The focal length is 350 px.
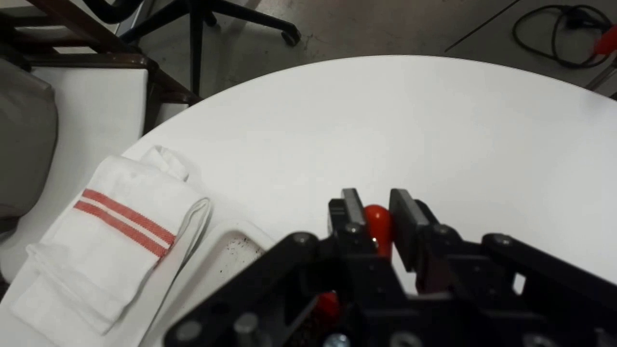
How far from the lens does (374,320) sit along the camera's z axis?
79mm

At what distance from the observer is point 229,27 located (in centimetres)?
141.0

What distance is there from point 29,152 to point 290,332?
2.368ft

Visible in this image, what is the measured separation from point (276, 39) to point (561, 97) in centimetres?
114.8

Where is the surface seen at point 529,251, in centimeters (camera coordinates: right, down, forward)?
(7.3, 2.6, 11.7)

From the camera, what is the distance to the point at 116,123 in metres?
0.651

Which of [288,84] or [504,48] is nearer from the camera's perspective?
[288,84]

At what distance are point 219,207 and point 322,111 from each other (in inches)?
6.27

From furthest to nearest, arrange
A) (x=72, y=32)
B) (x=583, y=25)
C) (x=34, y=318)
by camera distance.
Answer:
(x=583, y=25)
(x=72, y=32)
(x=34, y=318)

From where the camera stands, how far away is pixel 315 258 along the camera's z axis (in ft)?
0.384

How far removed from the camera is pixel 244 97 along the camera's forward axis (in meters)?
0.424

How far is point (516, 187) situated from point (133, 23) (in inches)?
56.99

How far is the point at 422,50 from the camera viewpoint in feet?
4.054

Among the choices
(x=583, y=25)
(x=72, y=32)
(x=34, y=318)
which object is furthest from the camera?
(x=583, y=25)

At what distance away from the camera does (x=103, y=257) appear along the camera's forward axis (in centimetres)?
34.3

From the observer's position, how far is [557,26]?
1.166m

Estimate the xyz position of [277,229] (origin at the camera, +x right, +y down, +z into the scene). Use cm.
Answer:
(-3.2, 6.0, 37.9)

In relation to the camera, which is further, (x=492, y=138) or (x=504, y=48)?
(x=504, y=48)

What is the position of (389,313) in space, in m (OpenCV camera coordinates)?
(0.018, 0.032, 0.080)

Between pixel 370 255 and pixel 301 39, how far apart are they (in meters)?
1.340

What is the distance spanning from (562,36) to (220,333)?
1.455 m

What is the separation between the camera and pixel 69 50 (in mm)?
706

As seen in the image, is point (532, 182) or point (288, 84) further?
point (288, 84)
